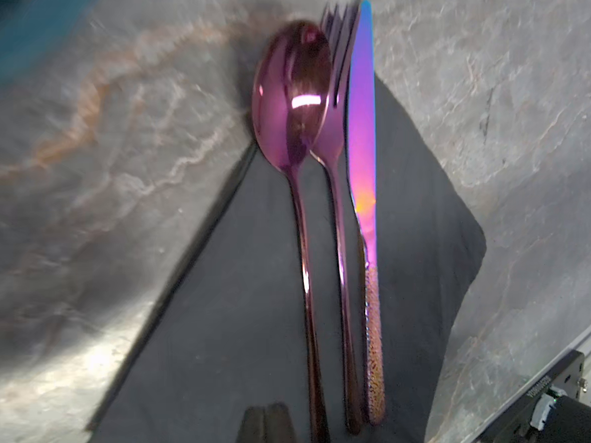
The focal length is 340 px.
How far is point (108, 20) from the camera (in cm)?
11.3
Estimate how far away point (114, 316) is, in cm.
12.9
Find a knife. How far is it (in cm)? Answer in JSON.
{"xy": [361, 103], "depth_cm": 16.9}
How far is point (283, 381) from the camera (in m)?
0.174
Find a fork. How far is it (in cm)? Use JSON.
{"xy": [338, 25], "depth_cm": 15.8}
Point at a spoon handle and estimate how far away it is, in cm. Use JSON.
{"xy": [318, 410], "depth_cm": 18.8}
